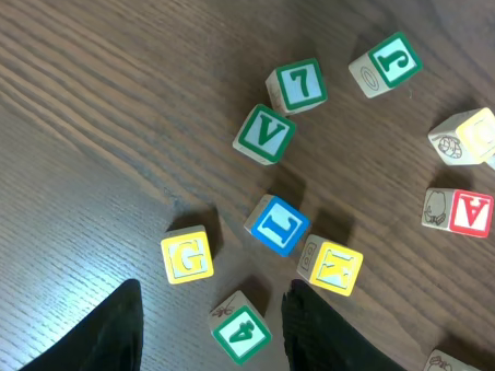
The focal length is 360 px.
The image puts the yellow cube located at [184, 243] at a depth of 23.0cm.
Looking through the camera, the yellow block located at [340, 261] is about 23.6cm away.
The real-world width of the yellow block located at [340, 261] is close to 2.9cm.
